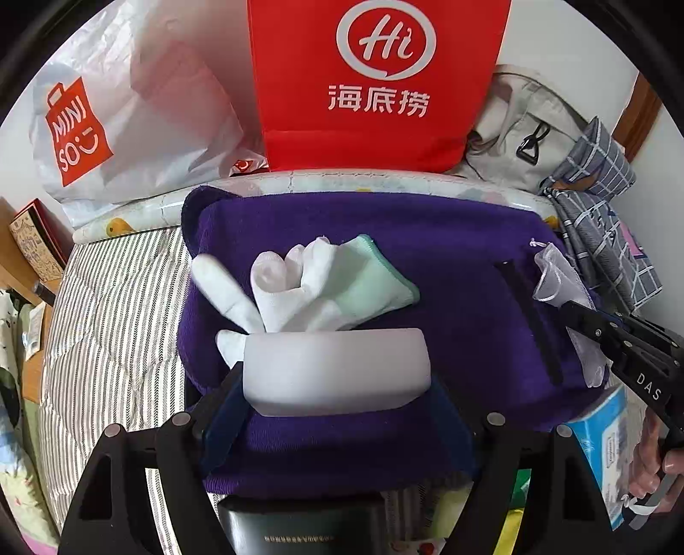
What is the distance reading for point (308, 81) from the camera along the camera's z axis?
17.2cm

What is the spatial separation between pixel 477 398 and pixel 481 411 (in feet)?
0.365

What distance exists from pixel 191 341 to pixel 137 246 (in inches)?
6.27

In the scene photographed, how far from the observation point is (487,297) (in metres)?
0.203

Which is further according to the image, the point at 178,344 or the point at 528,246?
the point at 528,246

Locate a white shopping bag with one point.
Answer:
(128, 106)

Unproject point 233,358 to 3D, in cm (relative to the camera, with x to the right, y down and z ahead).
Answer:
(-6.5, 3.9, 15.1)

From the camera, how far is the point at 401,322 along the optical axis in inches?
7.40

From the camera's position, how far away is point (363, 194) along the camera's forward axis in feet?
0.670

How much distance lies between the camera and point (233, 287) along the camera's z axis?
0.453 ft

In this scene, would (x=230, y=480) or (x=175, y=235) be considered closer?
(x=230, y=480)

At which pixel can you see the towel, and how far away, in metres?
(449, 264), 0.215 metres

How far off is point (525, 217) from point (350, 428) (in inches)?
10.53

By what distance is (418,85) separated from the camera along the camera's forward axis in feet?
0.574

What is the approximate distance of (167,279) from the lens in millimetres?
198

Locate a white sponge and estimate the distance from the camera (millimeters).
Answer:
(336, 368), 100 millimeters

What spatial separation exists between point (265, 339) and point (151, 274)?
0.176m

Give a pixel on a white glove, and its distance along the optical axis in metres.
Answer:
[298, 285], 0.152 metres

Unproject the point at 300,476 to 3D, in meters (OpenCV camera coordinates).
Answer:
(-0.022, 0.103, 0.124)

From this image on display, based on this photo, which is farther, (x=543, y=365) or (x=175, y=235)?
(x=175, y=235)

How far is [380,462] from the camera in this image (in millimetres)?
134
